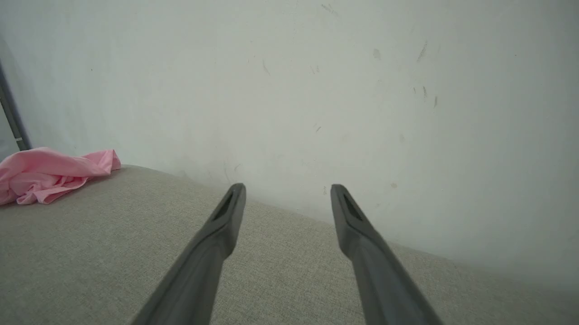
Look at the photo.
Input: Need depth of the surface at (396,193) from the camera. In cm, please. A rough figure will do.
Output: 40 cm.
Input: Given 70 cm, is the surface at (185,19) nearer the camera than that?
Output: Yes.
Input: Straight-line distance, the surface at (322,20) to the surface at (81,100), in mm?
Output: 879 mm.
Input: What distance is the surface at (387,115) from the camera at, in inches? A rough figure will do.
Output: 14 in.
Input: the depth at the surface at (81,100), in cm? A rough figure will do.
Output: 75 cm.
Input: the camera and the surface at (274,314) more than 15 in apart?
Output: No.
